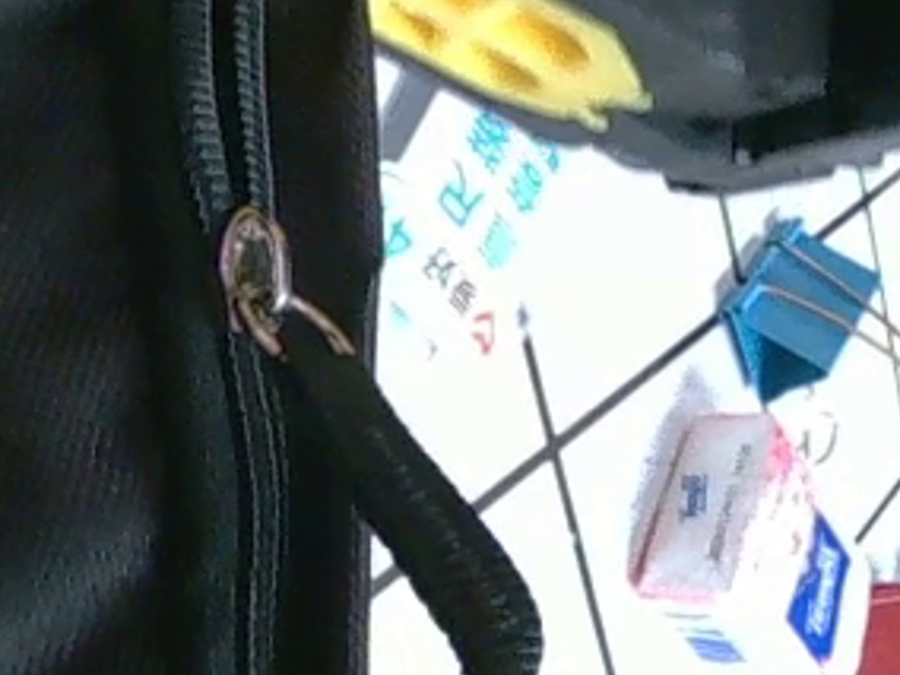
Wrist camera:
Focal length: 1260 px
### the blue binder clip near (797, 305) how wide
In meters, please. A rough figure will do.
0.03 meters

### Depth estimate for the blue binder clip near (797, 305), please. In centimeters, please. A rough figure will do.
35 centimeters

